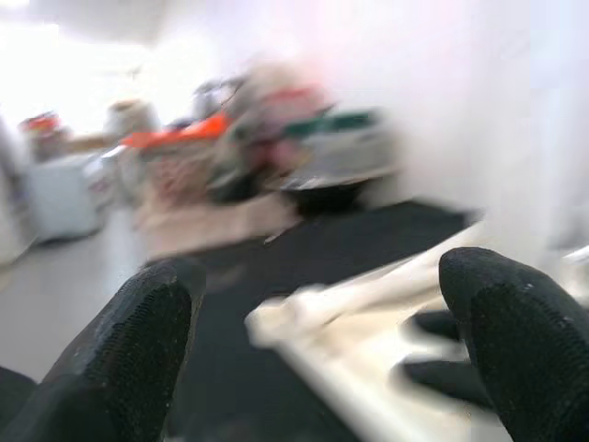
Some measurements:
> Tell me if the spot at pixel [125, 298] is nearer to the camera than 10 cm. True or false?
True.
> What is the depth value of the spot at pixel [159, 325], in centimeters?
7 cm.
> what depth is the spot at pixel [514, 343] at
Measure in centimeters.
7 cm.
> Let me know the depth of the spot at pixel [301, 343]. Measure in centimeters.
46 cm.
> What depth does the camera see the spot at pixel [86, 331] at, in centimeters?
7 cm.
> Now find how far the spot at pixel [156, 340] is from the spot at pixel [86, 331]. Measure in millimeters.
13 mm.
